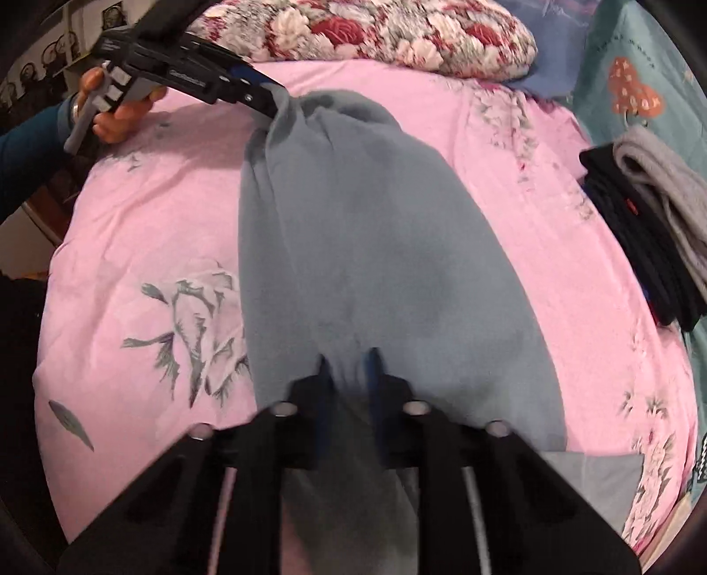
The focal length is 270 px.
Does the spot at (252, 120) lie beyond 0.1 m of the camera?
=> yes
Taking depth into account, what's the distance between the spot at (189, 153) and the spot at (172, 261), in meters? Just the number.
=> 0.11
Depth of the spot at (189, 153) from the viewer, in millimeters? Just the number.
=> 177
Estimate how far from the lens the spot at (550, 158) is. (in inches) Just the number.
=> 11
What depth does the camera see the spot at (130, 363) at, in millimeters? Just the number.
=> 100
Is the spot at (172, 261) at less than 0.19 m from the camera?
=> yes
